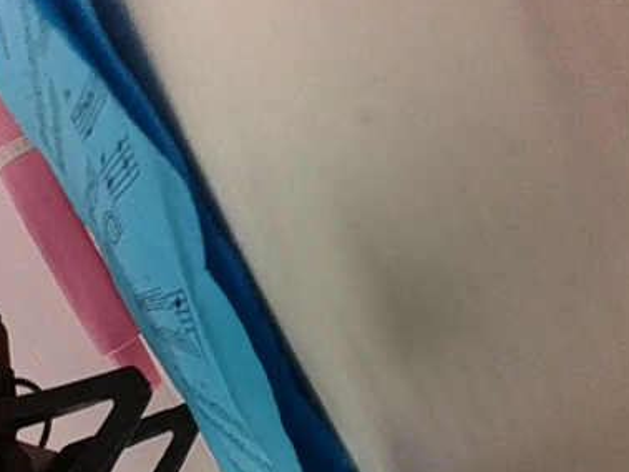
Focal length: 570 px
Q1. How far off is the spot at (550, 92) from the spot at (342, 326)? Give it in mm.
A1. About 43 mm.

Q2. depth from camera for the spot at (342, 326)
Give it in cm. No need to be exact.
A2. Close to 6 cm.

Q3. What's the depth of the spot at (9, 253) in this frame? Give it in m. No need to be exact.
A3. The camera is 0.40 m from the spot at (9, 253).

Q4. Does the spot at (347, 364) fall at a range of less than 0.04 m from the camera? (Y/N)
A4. N

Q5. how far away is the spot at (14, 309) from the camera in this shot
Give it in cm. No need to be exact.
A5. It's 40 cm away.

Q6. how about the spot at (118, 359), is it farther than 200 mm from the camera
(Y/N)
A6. Y

